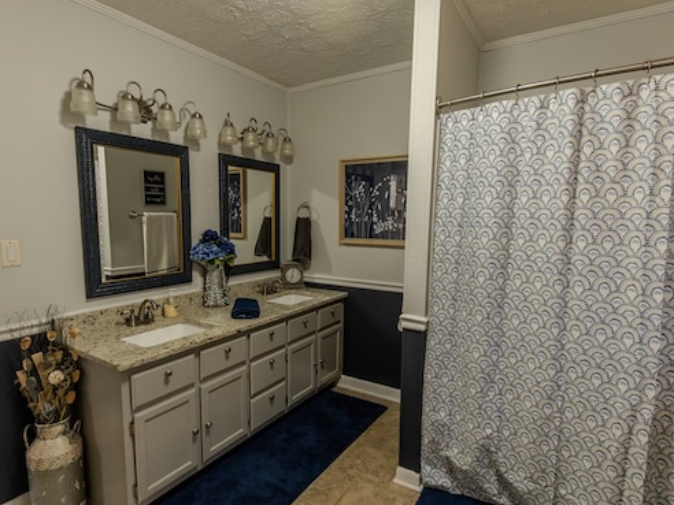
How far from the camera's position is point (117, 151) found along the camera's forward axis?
2.14 m

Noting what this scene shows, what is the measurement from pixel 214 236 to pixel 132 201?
0.56 m

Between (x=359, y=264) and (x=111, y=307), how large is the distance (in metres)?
1.82

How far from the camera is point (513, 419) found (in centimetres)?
187

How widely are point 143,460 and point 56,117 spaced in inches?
67.1

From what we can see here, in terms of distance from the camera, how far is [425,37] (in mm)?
1927

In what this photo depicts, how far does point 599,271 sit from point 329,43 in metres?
2.02

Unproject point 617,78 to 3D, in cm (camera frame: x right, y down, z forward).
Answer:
(157, -98, 239)

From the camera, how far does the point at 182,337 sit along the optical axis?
1.99 metres

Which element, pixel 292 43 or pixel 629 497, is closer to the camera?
pixel 629 497

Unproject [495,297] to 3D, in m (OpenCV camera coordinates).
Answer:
(0.73, 0.21, 1.88)

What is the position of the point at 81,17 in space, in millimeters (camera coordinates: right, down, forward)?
(-1306, -1199, 1981)

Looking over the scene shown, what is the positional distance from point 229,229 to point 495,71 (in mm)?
2094

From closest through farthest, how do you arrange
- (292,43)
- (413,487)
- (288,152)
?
(413,487) → (292,43) → (288,152)

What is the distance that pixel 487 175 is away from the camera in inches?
73.2

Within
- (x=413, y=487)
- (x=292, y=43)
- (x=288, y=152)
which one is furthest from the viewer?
(x=288, y=152)

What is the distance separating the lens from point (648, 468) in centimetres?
162

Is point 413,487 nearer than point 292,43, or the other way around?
point 413,487

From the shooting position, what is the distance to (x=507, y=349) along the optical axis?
1.85 m

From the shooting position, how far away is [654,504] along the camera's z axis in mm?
1619

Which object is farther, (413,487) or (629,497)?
(413,487)

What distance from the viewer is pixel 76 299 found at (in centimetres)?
199

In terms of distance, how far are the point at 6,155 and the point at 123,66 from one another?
0.82 meters
